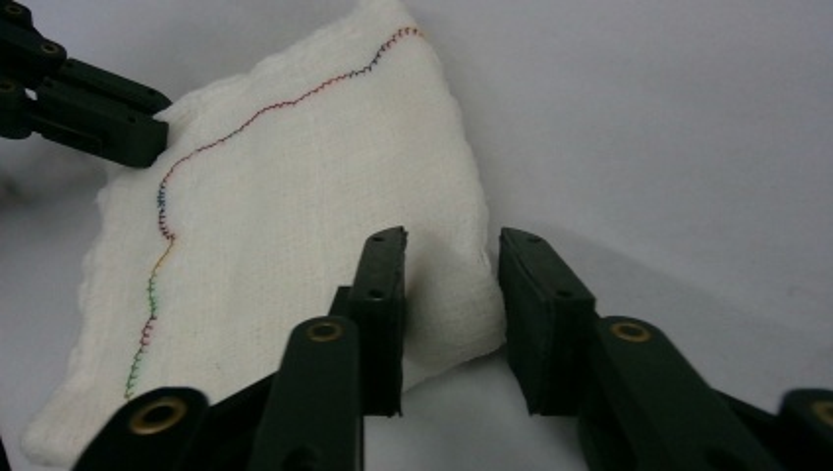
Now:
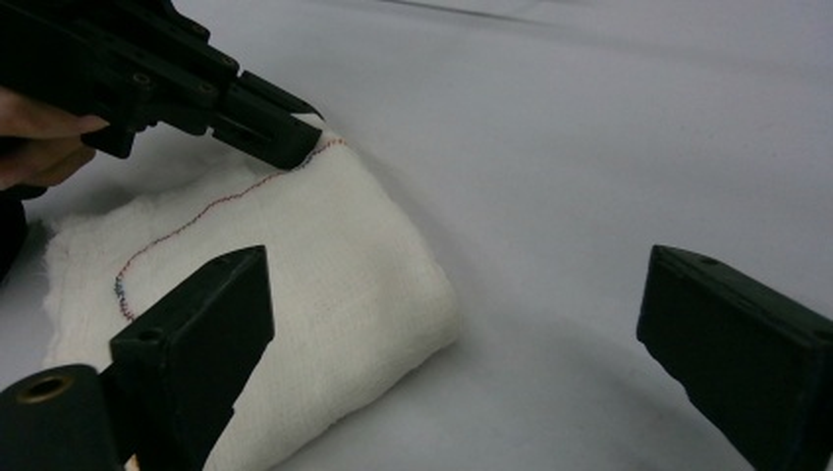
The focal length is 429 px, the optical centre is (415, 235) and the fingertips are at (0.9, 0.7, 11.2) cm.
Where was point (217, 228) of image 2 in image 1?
[264, 143]
